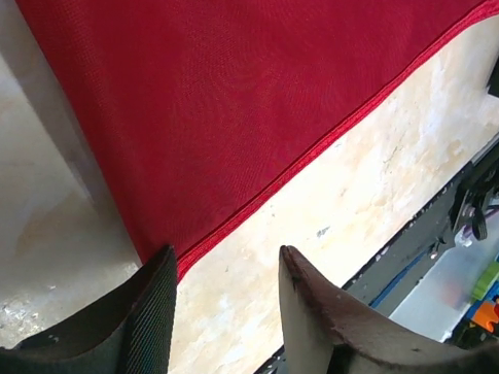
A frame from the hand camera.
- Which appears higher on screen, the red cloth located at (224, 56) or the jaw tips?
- the red cloth located at (224, 56)
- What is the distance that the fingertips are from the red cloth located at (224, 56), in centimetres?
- 6.4 cm
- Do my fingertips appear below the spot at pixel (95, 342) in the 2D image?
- no
